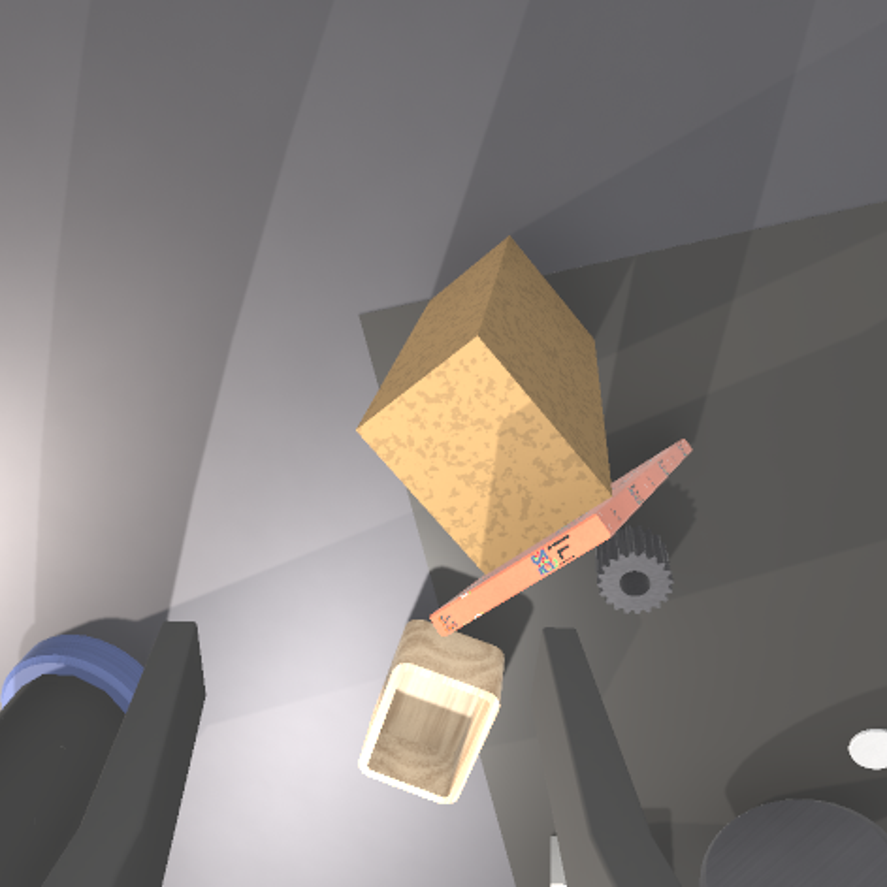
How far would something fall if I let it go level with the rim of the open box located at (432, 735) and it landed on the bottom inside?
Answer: 2.9 centimetres
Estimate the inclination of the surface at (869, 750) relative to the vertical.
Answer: 90 degrees
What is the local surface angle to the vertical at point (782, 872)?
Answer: 0 degrees
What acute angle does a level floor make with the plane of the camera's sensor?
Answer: 25 degrees
